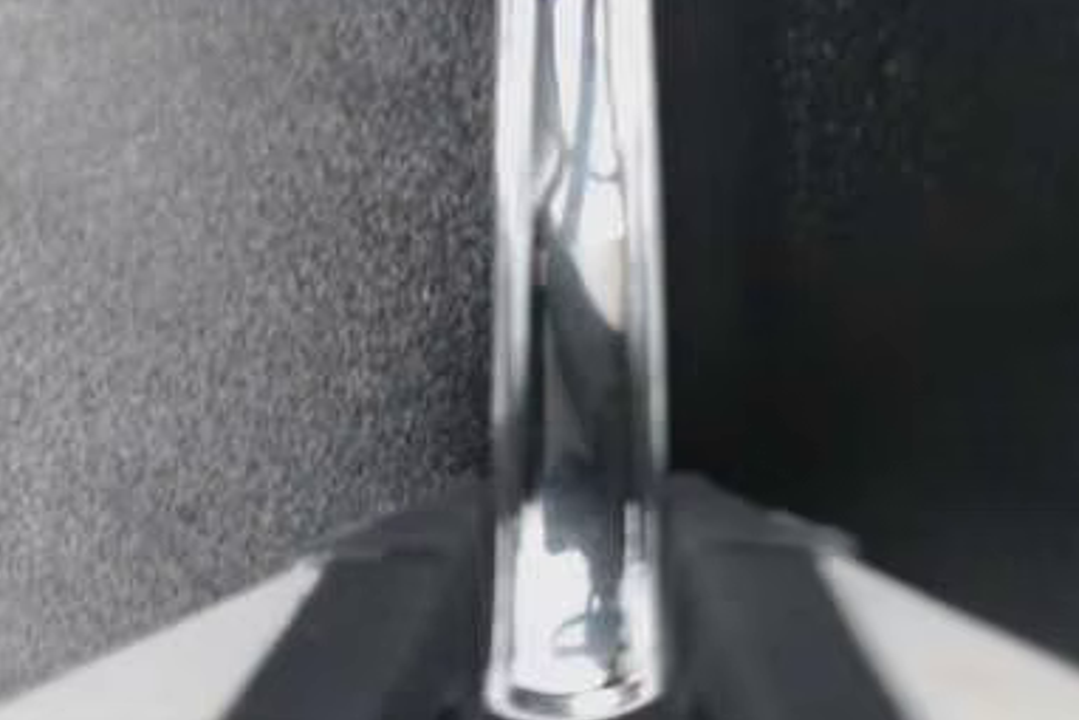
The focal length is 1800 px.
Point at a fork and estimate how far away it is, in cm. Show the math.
Pixel: (574, 340)
Endpoints: (495, 280), (662, 280)
Apparent size = 662 - 495 = 167 px
Actual size ≈ 1.4 cm
Distance = focal length × actual size / apparent size = 1800 × 1.4 / 167 = 15.1 cm
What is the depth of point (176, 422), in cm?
16.7
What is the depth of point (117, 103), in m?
0.157
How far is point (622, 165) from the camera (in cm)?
14.3
